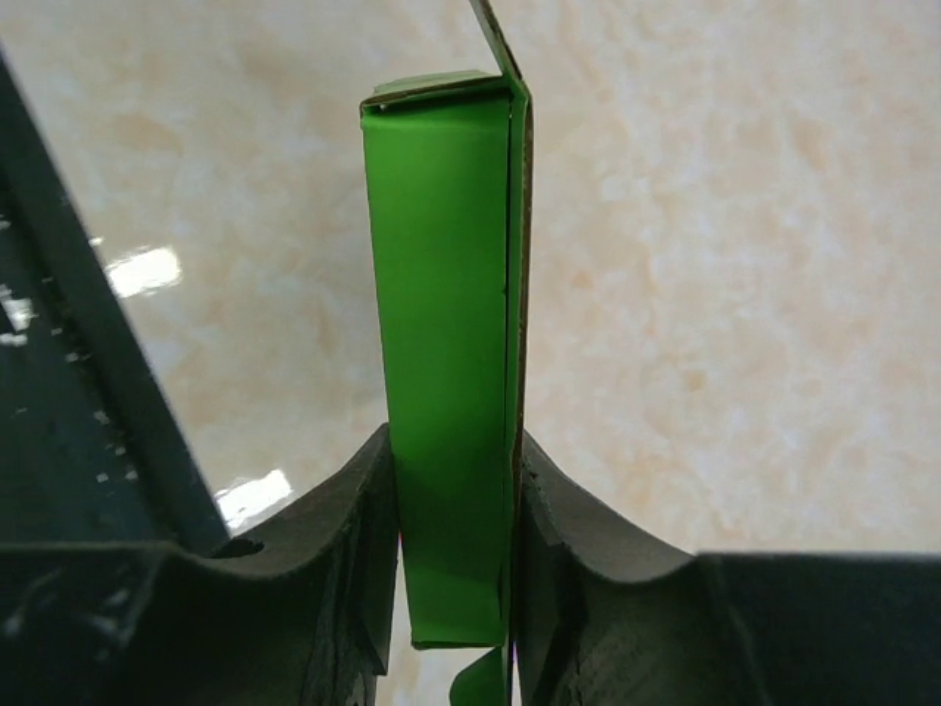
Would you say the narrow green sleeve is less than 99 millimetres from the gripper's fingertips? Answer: Yes.
